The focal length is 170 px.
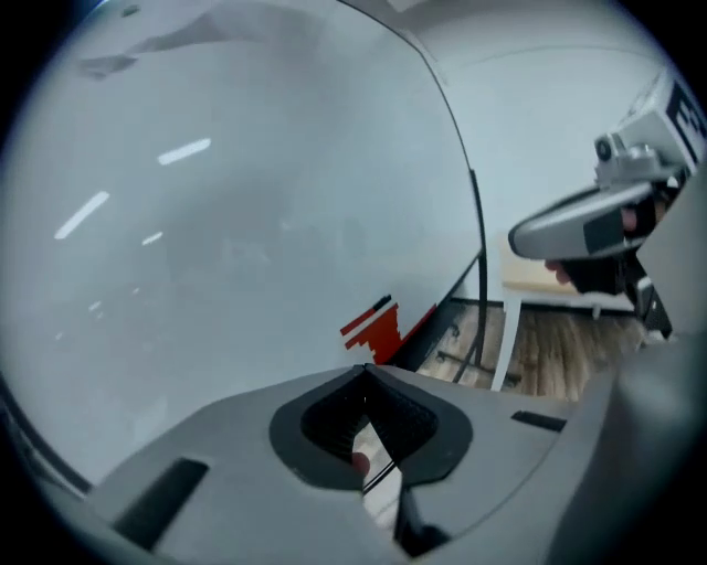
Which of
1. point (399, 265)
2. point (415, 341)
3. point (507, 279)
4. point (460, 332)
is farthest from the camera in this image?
point (460, 332)

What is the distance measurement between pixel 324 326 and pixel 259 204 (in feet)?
0.466

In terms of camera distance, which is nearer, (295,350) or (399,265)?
(295,350)

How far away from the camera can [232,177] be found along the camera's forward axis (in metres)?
0.110

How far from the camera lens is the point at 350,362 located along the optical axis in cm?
21.6

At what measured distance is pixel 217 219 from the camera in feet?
0.356

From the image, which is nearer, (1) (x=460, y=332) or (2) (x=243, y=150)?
(2) (x=243, y=150)

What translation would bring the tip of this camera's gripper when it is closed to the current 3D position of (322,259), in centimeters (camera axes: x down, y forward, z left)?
(-7.8, 6.5, 4.5)

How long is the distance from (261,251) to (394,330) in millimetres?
228

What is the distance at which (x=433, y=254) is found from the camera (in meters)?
0.328

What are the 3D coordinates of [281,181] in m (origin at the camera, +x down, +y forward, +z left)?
(-0.098, 0.137, 0.072)

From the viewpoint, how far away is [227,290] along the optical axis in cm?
12.1

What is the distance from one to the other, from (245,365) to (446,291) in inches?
16.70

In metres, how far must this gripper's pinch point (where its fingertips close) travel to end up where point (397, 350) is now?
0.194

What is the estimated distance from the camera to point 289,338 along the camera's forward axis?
6.33 inches

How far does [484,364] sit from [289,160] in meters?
1.362

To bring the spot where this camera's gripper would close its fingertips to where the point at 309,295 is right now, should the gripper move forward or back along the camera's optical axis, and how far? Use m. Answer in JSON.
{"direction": "forward", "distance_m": 0.061}

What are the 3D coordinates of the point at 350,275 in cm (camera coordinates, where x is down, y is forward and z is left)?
(-1.0, 20.1, 0.7)

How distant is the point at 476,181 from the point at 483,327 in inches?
27.46

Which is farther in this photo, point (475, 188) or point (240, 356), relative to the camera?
point (475, 188)

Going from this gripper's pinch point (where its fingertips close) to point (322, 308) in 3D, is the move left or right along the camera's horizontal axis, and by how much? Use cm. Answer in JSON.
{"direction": "left", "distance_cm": 4.6}

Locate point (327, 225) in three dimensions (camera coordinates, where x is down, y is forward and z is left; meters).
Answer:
(-0.063, 0.175, 0.032)

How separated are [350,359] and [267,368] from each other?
0.355ft

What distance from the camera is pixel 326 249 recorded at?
0.177 metres

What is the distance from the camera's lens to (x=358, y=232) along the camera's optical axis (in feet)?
0.661

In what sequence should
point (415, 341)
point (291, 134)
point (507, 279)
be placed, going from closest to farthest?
point (291, 134), point (415, 341), point (507, 279)

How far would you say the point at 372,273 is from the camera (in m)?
0.224
